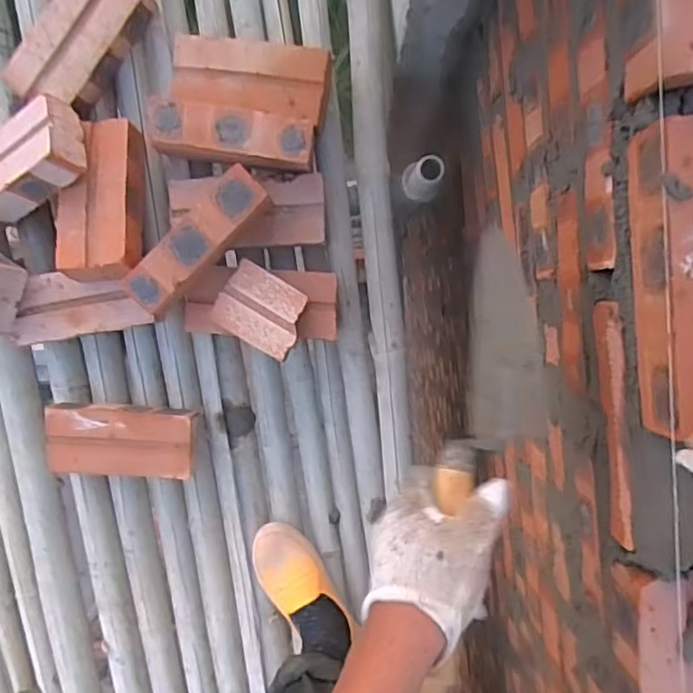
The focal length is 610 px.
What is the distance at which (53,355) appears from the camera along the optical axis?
85.6 centimetres

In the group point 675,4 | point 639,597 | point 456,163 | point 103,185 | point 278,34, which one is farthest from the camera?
point 456,163

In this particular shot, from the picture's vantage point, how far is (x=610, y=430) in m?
0.503

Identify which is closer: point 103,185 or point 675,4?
point 675,4

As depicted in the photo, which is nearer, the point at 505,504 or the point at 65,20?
the point at 505,504

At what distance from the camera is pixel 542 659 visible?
2.531 feet

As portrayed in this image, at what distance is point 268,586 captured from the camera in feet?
2.895

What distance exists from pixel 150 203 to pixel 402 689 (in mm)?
704

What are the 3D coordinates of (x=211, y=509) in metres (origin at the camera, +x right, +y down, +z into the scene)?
(-0.204, 0.247, 0.903)

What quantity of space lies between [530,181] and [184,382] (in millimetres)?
534

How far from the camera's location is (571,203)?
541 millimetres

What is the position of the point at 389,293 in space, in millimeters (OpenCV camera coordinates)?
(60, -72, 863)

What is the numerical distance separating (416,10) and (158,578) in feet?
2.783

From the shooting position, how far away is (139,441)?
32.89 inches

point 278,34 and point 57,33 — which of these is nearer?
point 57,33

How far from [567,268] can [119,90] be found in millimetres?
639

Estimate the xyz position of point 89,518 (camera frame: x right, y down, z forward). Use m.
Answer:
(-0.391, 0.263, 0.903)

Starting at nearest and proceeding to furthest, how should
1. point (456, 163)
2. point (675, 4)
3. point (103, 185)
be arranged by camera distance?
point (675, 4) < point (103, 185) < point (456, 163)

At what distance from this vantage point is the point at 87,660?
3.109 ft

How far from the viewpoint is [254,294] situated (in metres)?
0.765

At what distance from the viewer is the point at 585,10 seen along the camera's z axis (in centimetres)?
48.1

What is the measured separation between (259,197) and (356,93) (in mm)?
244

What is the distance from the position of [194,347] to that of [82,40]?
41.0 cm
